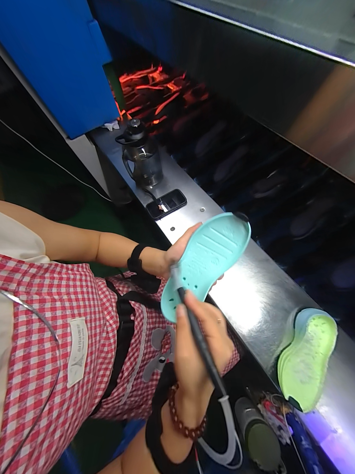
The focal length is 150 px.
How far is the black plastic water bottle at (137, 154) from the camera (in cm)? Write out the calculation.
Opposite edges: (129, 120), (152, 187)
Physical size: about 26.8 cm
Size in pixels = sqrt((152 - 129)^2 + (187 - 120)^2) = 71 px
Distance from the camera = focal length * physical size / size in pixels = 150 * 26.8 / 71 = 56.6 cm
